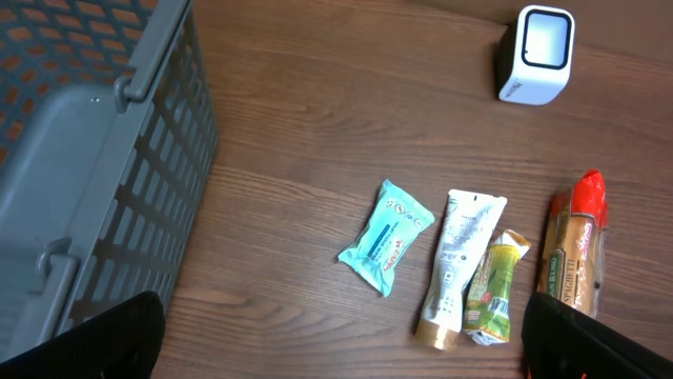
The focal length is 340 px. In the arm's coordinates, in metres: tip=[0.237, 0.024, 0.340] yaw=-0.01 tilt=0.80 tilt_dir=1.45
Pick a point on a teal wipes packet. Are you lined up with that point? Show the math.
Teal wipes packet: pixel (401, 219)
Where the gripper would land, going straight down: (302, 309)
Offset right in the image ≈ 0.121 m
Offset up in the image ≈ 0.112 m
Image right, in the arm's axes = (cos(yaw), sin(yaw)) = (cos(-0.01), sin(-0.01)) = (1.000, -0.010)
Image up, in the arm's axes = (-sin(yaw), cos(yaw)) = (0.010, 1.000)
Move = offset right · image right + offset up · image up = 0.121 · (1.000, -0.010) + 0.112 · (0.010, 1.000) = (0.122, 0.111) m
Goal = tip + move = (0.237, 0.024) + (0.122, 0.111) = (0.359, 0.135) m
Distance to move = √(0.122² + 0.111²) = 0.165 m
Lined up (within 0.02 m)? 0.165 ≥ 0.02, so no
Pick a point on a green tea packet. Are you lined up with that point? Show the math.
Green tea packet: pixel (487, 306)
Where the gripper would land, going straight down: (302, 309)
Offset right in the image ≈ 0.215 m
Offset up in the image ≈ 0.005 m
Image right, in the arm's axes = (cos(yaw), sin(yaw)) = (cos(-0.01), sin(-0.01)) = (1.000, -0.010)
Image up, in the arm's axes = (-sin(yaw), cos(yaw)) = (0.010, 1.000)
Move = offset right · image right + offset up · image up = 0.215 · (1.000, -0.010) + 0.005 · (0.010, 1.000) = (0.215, 0.003) m
Goal = tip + move = (0.237, 0.024) + (0.215, 0.003) = (0.452, 0.027) m
Distance to move = √(0.215² + 0.003²) = 0.215 m
Lined up (within 0.02 m)? 0.215 ≥ 0.02, so no
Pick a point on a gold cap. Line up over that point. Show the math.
Gold cap: pixel (435, 336)
Where the gripper would land, going straight down: (302, 309)
Offset right in the image ≈ 0.151 m
Offset up in the image ≈ -0.027 m
Image right, in the arm's axes = (cos(yaw), sin(yaw)) = (cos(-0.01), sin(-0.01)) = (1.000, -0.010)
Image up, in the arm's axes = (-sin(yaw), cos(yaw)) = (0.010, 1.000)
Move = offset right · image right + offset up · image up = 0.151 · (1.000, -0.010) + (-0.027) · (0.010, 1.000) = (0.151, -0.029) m
Goal = tip + move = (0.237, 0.024) + (0.151, -0.029) = (0.388, -0.005) m
Distance to move = √(0.151² + (-0.029)²) = 0.154 m
Lined up before the move (within 0.02 m)? 0.154 ≥ 0.02, so no
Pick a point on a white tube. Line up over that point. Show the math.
White tube: pixel (473, 208)
Where the gripper would land, going straight down: (302, 309)
Offset right in the image ≈ 0.224 m
Offset up in the image ≈ 0.131 m
Image right, in the arm's axes = (cos(yaw), sin(yaw)) = (cos(-0.01), sin(-0.01)) = (1.000, -0.010)
Image up, in the arm's axes = (-sin(yaw), cos(yaw)) = (0.010, 1.000)
Move = offset right · image right + offset up · image up = 0.224 · (1.000, -0.010) + 0.131 · (0.010, 1.000) = (0.225, 0.129) m
Goal = tip + move = (0.237, 0.024) + (0.225, 0.129) = (0.462, 0.153) m
Distance to move = √(0.225² + 0.129²) = 0.259 m
Lined up before the move (within 0.02 m)? 0.259 ≥ 0.02, so no
